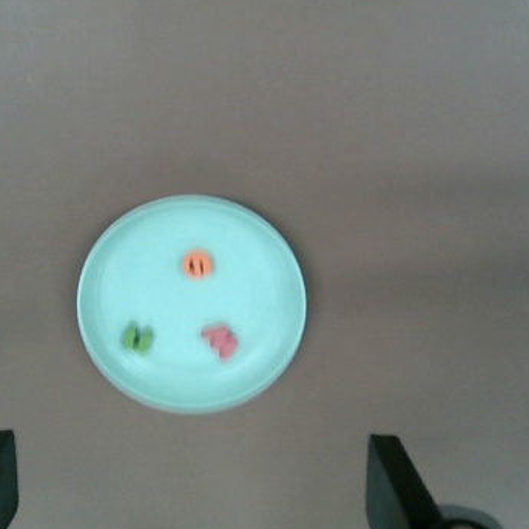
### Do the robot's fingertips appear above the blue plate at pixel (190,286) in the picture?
No.

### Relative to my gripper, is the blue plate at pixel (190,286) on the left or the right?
To grasp the blue plate at pixel (190,286), the jaws have to slide left.

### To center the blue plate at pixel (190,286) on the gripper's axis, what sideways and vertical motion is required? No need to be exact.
The sideways and vertical offset from the gripper's axis to the blue plate at pixel (190,286) is 3 cm left and 3 cm down.

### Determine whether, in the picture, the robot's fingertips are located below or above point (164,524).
The robot's fingertips appear above point (164,524) in the picture.

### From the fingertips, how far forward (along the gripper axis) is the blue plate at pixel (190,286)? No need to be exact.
Only counting the approach direction, the blue plate at pixel (190,286) is forward of the fingertip plane by 37 cm.

